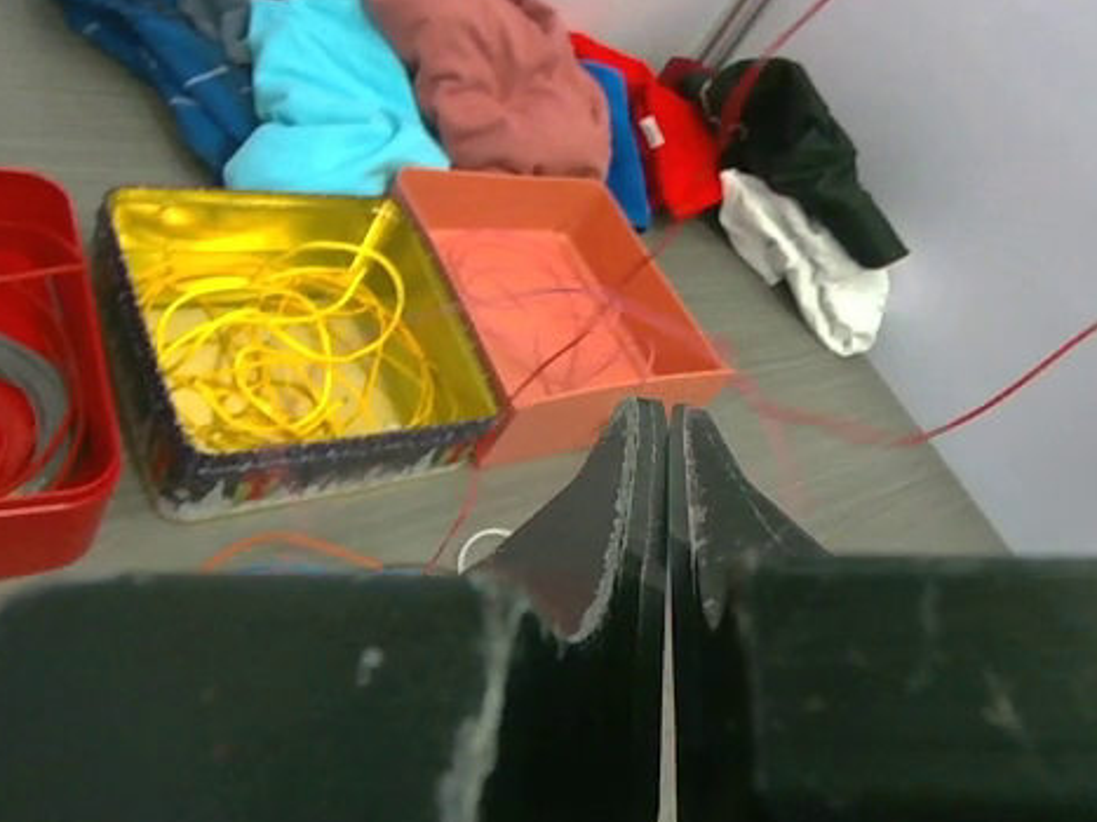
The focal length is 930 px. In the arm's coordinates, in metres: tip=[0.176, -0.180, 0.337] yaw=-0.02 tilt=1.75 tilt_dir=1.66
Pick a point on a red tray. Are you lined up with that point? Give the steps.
Red tray: pixel (3, 219)
Going straight down, the gripper lands: below the image
Gap right in the image ~ -0.205 m
Gap up in the image ~ 0.277 m
Image right, in the arm's axes = (cos(yaw), sin(yaw)) = (cos(-0.02), sin(-0.02)) = (1.000, -0.020)
Image up, in the arm's axes = (-sin(yaw), cos(yaw)) = (0.020, 1.000)
Move = gap right * image right + gap up * image up = -0.205 * (1.000, -0.020) + 0.277 * (0.020, 1.000) = (-0.199, 0.281) m
New position = tip + move = (0.176, -0.180) + (-0.199, 0.281) = (-0.023, 0.101) m
Distance to move = sqrt((-0.199)**2 + 0.281**2) = 0.344 m
Lined up (within 0.02 m)? 0.344 >= 0.02, so no
